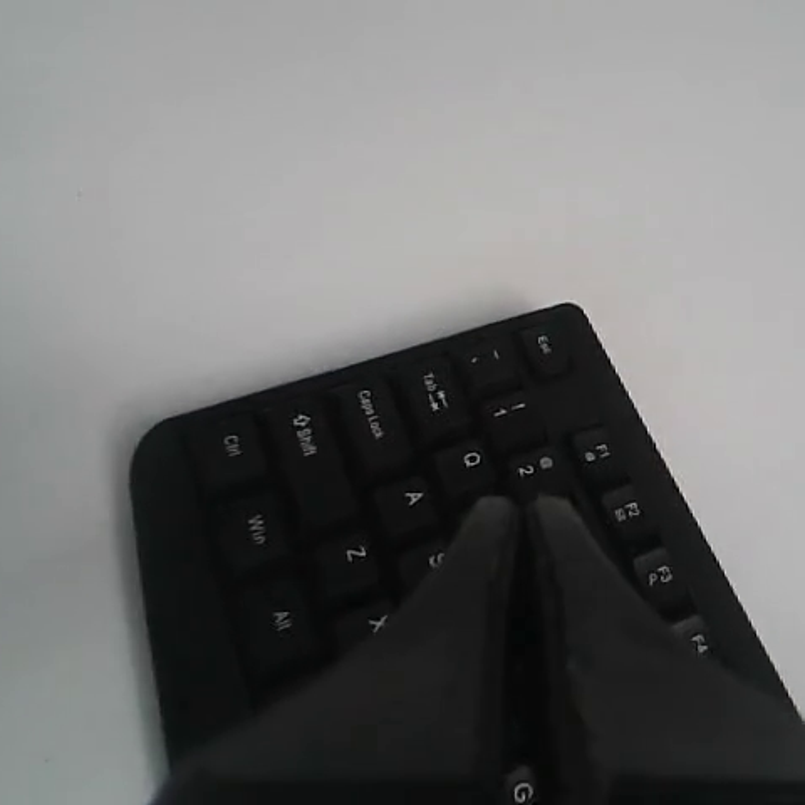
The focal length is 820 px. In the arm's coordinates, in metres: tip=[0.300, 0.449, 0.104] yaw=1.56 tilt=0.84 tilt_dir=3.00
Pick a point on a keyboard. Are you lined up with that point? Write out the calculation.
Keyboard: pixel (309, 487)
Spot straight below the gripper: (442, 688)
Error right in the picture ≈ -0.040 m
Error up in the picture ≈ 0.047 m
Picture right, in the arm's axes = (cos(yaw), sin(yaw)) = (cos(1.56), sin(1.56)) = (0.011, 1.000)
Picture up, in the arm's axes = (-sin(yaw), cos(yaw)) = (-1.000, 0.011)
Move = error right * picture right + error up * picture up = -0.040 * (0.011, 1.000) + 0.047 * (-1.000, 0.011) = (-0.047, -0.039) m
Target = tip + move = (0.300, 0.449) + (-0.047, -0.039) = (0.253, 0.410) m
Length of the move = sqrt((-0.047)^2 + (-0.039)^2) = 0.061 m
Lined up (within 0.02 m)? 0.061 >= 0.02, so no
